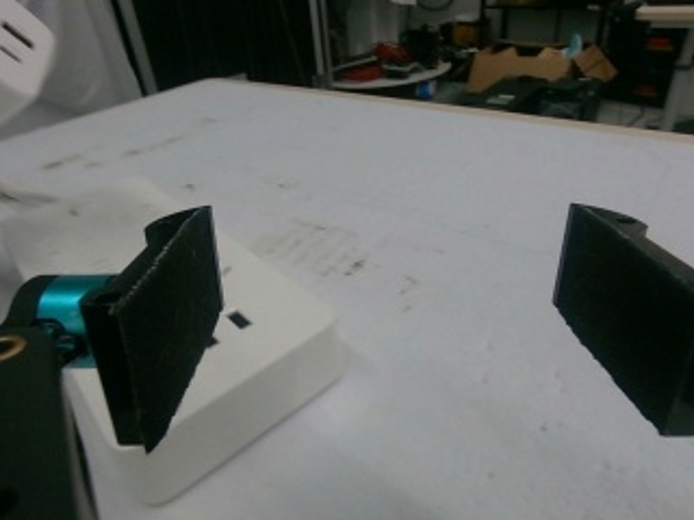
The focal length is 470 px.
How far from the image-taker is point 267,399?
0.542ft

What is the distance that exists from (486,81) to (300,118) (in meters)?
2.179

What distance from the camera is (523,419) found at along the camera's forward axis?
0.552 ft

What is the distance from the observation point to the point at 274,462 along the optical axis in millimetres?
163

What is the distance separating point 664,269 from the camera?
0.074m

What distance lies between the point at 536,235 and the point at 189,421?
209 millimetres

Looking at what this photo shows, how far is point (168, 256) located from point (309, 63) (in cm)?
275.1

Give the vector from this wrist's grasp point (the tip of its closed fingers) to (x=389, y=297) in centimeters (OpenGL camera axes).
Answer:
(1.1, -1.2, -12.0)

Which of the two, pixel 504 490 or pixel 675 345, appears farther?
pixel 504 490

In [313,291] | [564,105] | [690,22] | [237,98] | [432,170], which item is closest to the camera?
[313,291]

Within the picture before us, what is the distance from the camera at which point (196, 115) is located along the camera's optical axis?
21.08 inches

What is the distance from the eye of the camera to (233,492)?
0.508ft

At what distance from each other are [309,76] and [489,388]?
8.879 ft

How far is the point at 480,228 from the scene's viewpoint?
279 millimetres

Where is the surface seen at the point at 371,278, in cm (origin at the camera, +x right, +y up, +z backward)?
(1.3, -1.0, -24.7)

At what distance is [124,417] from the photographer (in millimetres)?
74

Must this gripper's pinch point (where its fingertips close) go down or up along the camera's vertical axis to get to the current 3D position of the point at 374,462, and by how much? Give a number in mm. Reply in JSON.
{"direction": "down", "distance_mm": 62}

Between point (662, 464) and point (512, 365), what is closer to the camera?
point (662, 464)

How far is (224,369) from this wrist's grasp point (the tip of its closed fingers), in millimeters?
76

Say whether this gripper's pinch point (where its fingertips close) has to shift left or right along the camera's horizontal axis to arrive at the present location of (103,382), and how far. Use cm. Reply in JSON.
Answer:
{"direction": "left", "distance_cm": 4.7}

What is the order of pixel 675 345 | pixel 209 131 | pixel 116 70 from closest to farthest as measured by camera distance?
pixel 675 345 → pixel 209 131 → pixel 116 70

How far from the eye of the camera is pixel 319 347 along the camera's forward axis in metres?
0.175

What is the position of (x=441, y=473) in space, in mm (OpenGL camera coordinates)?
(31, -70, -154)

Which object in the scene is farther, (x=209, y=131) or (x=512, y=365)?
(x=209, y=131)

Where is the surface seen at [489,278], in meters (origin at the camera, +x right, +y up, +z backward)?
(0.072, -0.009, -0.238)
